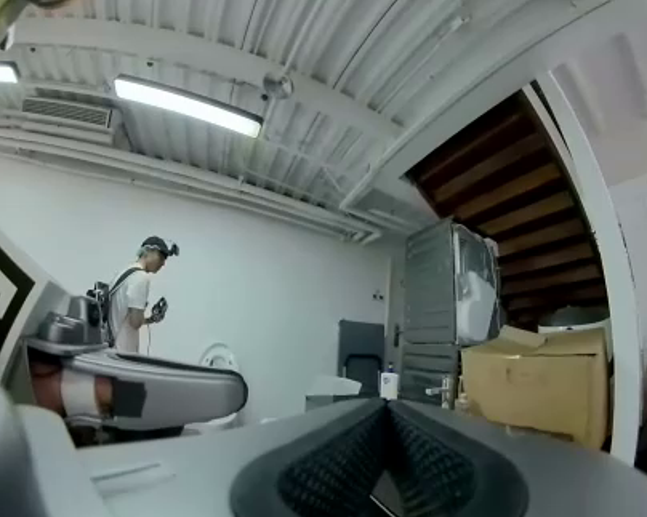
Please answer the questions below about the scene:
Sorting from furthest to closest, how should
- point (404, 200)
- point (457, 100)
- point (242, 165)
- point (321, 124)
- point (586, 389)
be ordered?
1. point (242, 165)
2. point (404, 200)
3. point (321, 124)
4. point (457, 100)
5. point (586, 389)

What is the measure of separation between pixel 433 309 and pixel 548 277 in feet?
4.96

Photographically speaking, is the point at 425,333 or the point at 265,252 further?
the point at 265,252

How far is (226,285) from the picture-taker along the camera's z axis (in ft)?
8.50

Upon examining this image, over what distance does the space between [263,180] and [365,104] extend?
4.970 feet

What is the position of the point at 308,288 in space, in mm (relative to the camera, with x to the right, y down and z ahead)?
(-183, 352, 2871)

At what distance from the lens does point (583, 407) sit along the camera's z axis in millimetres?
348

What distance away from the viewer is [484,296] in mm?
1251

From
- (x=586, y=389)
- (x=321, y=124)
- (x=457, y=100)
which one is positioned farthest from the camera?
(x=321, y=124)

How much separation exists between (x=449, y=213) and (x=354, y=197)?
959mm

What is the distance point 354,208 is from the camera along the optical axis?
103.15 inches

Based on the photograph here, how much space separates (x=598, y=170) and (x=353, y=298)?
2.72 meters

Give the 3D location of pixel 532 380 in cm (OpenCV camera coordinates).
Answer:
(63.5, 38.2, 51.5)

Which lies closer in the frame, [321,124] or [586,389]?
[586,389]

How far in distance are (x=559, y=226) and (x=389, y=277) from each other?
2219 millimetres

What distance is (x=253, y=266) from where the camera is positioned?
2.74 meters

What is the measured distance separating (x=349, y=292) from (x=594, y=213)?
8.673 ft

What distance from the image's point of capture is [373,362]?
269.8cm

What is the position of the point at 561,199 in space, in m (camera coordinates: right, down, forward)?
(1.768, -0.521, 1.276)

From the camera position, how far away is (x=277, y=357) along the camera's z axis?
2.54 meters

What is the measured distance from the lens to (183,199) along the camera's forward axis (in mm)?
2660

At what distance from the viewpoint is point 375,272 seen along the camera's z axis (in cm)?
323.8

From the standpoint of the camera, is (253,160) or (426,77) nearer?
(426,77)
